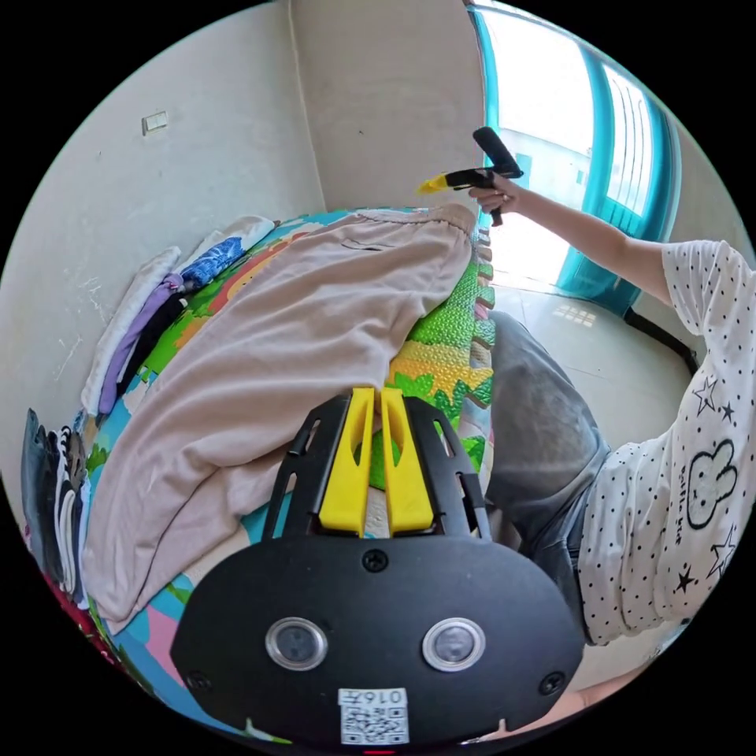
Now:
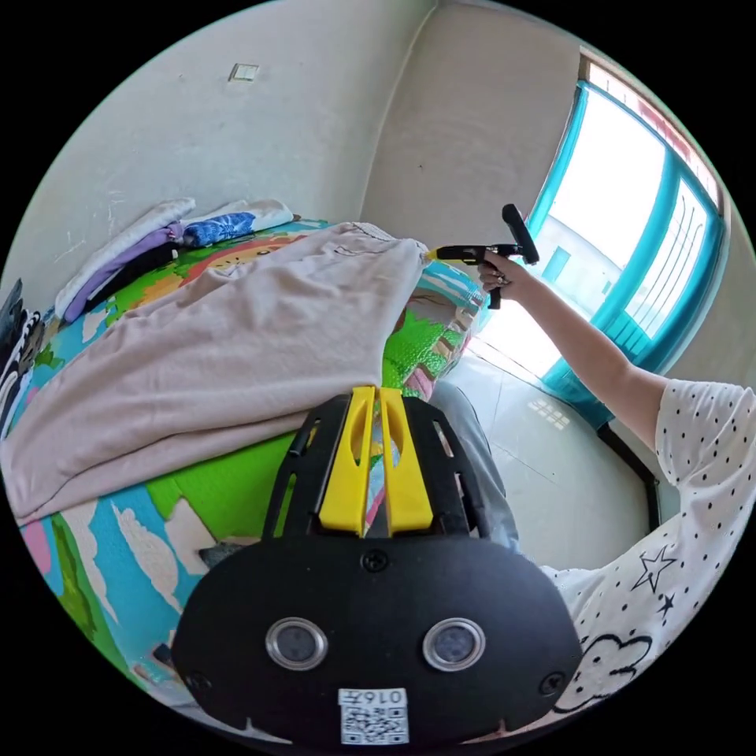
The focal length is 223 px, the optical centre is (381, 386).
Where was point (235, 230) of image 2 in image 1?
[228, 257]
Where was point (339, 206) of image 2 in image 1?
[301, 198]
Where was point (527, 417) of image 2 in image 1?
[556, 325]
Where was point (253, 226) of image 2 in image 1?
[243, 246]
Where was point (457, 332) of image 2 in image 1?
[487, 264]
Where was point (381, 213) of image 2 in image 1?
[343, 188]
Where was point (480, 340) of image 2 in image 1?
hidden
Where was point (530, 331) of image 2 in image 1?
[528, 243]
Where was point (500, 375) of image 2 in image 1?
[517, 294]
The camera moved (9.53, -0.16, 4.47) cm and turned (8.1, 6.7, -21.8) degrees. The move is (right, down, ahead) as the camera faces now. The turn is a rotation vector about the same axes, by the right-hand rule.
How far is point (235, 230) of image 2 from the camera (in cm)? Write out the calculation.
Same point in image 1: (228, 257)
Lens distortion: too large to triangulate
Estimated depth ≈ 53.5 cm
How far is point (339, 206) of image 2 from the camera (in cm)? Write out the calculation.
Same point in image 1: (301, 198)
Lens distortion: too large to triangulate
Estimated depth ≈ 128.7 cm
